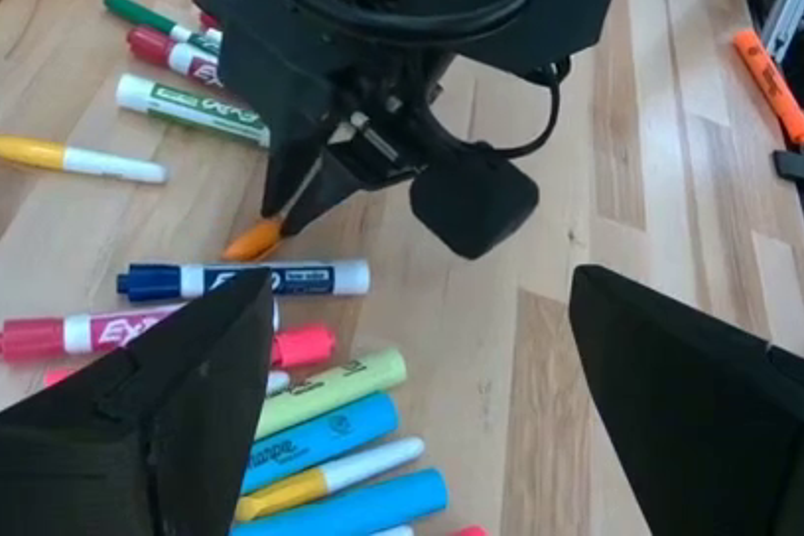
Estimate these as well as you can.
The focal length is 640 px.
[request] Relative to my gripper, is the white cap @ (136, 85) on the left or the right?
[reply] The white cap @ (136, 85)? left.
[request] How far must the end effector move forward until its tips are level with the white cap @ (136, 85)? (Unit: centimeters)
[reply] Close to 25.2 centimeters.
